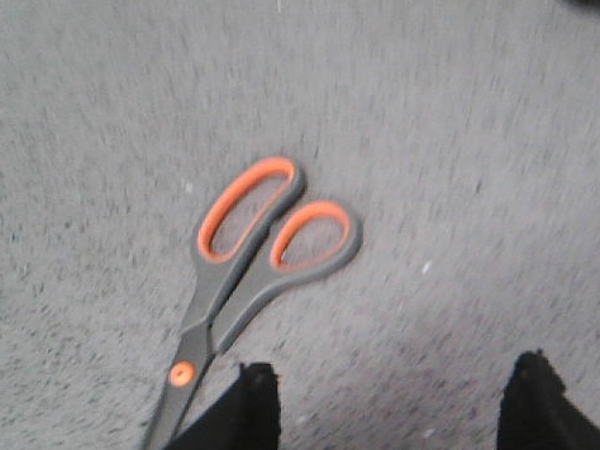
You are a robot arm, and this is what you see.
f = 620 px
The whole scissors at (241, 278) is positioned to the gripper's left.
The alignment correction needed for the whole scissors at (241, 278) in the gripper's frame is 7.0 cm to the left and 5.6 cm down.
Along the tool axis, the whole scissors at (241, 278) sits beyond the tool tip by 17.9 cm.
